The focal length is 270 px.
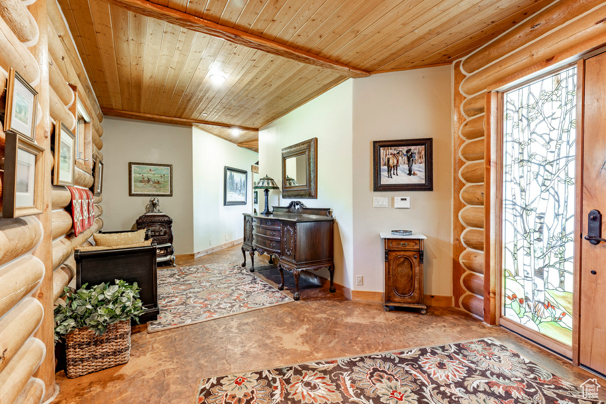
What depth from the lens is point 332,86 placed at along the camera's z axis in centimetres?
363

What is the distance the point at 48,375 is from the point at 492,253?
3.55 metres

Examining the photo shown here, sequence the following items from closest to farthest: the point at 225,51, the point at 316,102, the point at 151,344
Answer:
the point at 151,344, the point at 225,51, the point at 316,102

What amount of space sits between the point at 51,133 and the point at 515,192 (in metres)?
3.85

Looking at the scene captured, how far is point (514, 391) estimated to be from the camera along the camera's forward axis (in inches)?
67.1

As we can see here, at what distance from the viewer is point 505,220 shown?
2.59 meters

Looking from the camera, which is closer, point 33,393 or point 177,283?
point 33,393

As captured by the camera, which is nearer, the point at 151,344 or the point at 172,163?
the point at 151,344

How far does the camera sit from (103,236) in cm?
308

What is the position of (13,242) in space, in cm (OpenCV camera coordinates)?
(-131, 18, 123)

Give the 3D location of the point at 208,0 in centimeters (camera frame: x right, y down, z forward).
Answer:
(-72, -154, 208)

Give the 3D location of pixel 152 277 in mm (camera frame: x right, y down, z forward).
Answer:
(-1493, 751, 2693)

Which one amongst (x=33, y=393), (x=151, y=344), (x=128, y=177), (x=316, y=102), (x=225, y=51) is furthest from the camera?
(x=128, y=177)

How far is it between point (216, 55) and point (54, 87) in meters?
1.45

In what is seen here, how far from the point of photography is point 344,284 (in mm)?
3463

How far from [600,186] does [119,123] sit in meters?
6.39

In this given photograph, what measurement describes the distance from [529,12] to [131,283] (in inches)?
164

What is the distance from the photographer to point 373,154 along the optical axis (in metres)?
3.26

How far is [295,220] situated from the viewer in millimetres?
3334

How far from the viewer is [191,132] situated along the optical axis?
5.58 metres

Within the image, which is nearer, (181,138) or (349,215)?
(349,215)

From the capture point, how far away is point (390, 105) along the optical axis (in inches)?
127

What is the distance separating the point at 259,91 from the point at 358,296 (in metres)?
3.07
